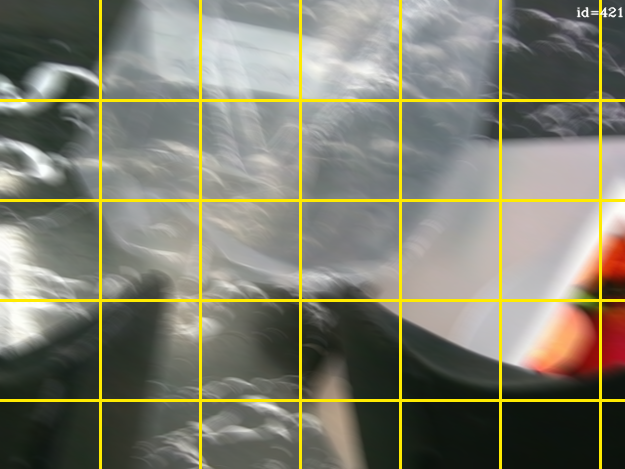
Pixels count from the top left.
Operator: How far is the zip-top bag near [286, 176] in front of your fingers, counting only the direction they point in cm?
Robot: Approximately 14.3 cm.
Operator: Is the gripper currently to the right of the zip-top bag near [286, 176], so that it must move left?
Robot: No.
